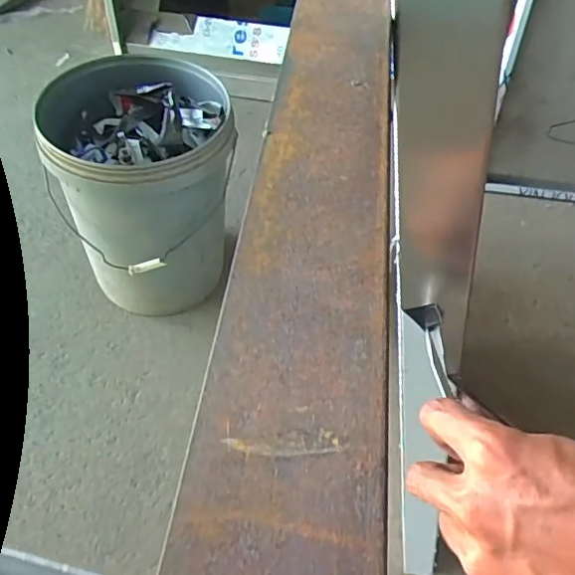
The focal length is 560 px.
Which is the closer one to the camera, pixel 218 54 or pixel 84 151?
pixel 84 151

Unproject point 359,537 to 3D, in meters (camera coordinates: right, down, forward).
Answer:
(0.012, 0.042, 0.094)

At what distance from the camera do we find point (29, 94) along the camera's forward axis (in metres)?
1.552

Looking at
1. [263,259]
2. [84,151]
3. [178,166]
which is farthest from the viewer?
[84,151]

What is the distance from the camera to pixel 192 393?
1.002 metres

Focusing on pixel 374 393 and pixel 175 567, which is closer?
pixel 175 567

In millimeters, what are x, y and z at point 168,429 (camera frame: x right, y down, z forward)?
(-204, 243, 952)

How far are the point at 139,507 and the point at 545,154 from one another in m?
1.199

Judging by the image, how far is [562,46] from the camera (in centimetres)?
116.9

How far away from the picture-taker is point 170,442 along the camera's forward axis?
0.936 meters

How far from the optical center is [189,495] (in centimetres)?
9.8

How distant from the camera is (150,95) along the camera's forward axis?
956mm

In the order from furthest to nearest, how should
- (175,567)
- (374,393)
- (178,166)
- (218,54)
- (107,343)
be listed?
(218,54) > (107,343) > (178,166) > (374,393) > (175,567)

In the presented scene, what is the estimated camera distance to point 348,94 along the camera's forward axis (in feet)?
0.586

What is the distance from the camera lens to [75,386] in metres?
0.996

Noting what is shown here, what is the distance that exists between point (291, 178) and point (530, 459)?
17.4 cm

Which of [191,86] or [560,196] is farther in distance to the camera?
[560,196]

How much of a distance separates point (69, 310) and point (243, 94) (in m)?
0.831

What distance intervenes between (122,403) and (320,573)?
0.951m

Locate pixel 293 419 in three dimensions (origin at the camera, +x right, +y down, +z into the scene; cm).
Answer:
(0.1, 2.6, 10.7)

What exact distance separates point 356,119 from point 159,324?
97.5 centimetres

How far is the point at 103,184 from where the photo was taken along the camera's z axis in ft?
2.641

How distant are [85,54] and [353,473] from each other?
1.873 meters
